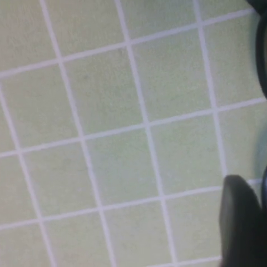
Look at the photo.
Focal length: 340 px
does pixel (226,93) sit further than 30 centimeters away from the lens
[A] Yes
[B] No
[B] No

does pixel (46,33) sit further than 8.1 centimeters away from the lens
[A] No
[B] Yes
[B] Yes

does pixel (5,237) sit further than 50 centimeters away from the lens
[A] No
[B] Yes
[A] No

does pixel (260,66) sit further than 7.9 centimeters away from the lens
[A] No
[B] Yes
[B] Yes

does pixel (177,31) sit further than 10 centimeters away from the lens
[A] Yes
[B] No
[A] Yes

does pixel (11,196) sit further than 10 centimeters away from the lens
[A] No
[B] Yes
[B] Yes

